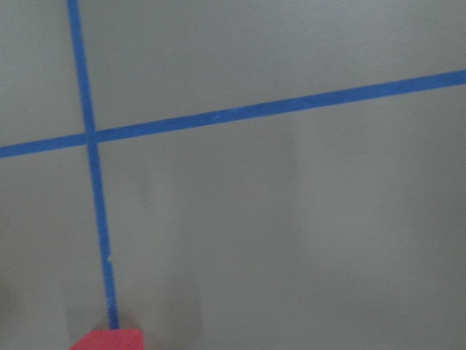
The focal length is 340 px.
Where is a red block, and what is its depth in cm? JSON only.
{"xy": [115, 339], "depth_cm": 27.3}
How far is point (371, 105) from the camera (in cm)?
24.9
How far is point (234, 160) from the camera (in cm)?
26.8
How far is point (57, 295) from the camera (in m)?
0.298
